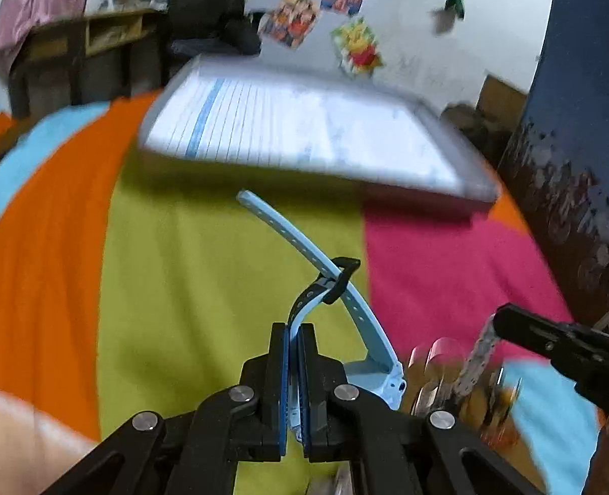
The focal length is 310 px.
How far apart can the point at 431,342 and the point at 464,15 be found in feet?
7.846

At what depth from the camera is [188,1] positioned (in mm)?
1207

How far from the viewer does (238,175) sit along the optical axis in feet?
0.761

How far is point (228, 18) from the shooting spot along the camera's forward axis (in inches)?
47.53

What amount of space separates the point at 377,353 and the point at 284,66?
1.333ft

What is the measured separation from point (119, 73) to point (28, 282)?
201.8cm

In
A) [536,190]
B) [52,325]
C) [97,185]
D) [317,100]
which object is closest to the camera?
[52,325]

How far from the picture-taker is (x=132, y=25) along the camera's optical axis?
960mm

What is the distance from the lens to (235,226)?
0.243 m

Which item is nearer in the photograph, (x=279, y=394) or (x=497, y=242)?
(x=279, y=394)

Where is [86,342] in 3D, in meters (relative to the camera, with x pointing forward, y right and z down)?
(0.176, -0.156, 0.068)

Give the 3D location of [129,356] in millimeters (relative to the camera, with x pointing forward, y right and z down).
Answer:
(184, -123, 77)

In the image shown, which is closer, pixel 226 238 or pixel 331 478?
pixel 331 478

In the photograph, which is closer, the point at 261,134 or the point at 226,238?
the point at 226,238

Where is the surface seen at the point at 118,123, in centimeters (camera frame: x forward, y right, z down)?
(28.9, -21.1, -14.4)

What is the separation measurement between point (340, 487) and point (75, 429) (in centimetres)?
18.3

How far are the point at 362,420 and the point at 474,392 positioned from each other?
9.44 inches

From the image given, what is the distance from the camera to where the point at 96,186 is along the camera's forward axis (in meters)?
0.231

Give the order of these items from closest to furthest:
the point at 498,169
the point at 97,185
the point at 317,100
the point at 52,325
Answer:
1. the point at 52,325
2. the point at 97,185
3. the point at 317,100
4. the point at 498,169

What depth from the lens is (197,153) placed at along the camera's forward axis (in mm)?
214

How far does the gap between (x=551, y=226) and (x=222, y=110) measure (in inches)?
39.73

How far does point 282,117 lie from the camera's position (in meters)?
0.333

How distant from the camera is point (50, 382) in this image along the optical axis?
5.90 inches
